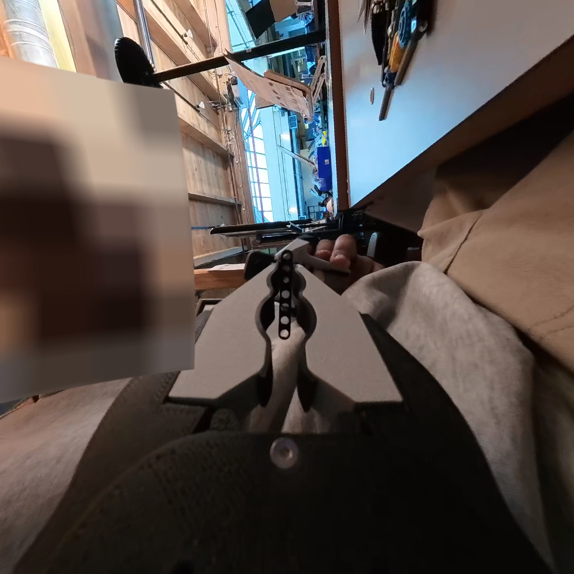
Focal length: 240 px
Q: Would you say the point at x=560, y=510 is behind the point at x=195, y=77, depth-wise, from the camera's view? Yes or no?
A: No
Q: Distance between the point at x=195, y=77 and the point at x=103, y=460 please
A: 671.8 cm
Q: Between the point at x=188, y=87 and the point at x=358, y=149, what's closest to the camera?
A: The point at x=358, y=149
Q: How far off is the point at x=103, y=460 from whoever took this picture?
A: 5.2 cm
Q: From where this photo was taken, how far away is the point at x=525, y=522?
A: 6.6 cm
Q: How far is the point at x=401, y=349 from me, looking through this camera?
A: 7.9 cm
